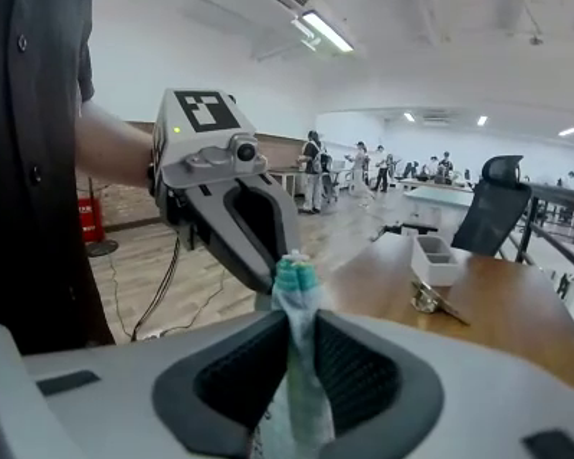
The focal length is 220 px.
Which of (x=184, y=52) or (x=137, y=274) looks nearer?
(x=137, y=274)

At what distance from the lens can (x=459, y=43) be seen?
2203 mm

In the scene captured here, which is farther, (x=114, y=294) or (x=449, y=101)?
(x=449, y=101)

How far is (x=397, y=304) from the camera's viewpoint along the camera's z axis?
16.58 inches

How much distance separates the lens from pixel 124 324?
120.8 cm

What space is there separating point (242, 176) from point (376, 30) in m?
4.330

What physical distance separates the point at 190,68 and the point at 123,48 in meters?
0.976

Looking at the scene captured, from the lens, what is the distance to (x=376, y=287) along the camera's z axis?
1.595ft

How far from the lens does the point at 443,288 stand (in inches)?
18.15

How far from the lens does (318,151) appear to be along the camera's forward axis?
334.1 cm

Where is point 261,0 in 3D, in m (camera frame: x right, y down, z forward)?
(-0.325, -2.442, 1.576)

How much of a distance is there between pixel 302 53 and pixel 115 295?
4760mm

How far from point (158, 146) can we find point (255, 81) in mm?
4001

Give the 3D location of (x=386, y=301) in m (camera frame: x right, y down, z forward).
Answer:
(0.211, 0.159, 0.435)

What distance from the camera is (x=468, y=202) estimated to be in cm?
158.0

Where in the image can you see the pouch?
[291, 407]

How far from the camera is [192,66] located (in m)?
2.468

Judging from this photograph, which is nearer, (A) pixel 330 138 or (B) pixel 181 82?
(B) pixel 181 82
